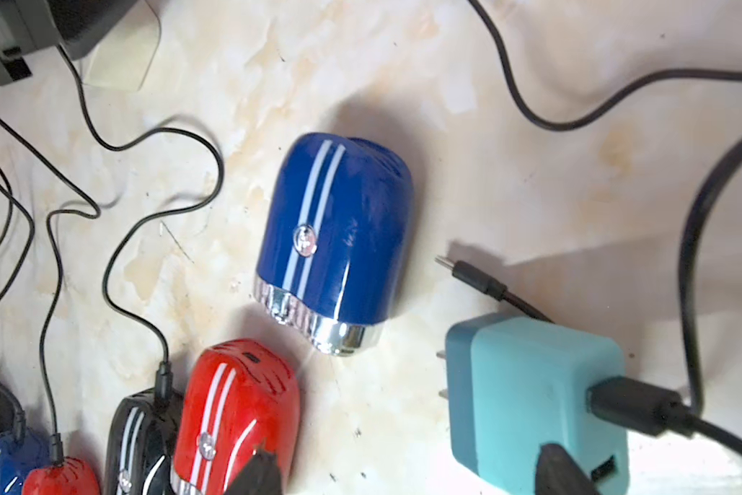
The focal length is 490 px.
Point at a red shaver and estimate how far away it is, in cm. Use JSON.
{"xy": [235, 415], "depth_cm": 19.7}
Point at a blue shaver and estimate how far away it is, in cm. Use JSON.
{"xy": [343, 234], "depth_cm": 16.3}
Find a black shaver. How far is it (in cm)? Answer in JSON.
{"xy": [141, 460], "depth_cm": 23.5}
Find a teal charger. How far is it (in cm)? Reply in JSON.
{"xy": [534, 399], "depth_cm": 13.0}
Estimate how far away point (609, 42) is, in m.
0.146
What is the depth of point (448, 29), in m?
0.174
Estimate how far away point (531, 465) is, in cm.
13.1
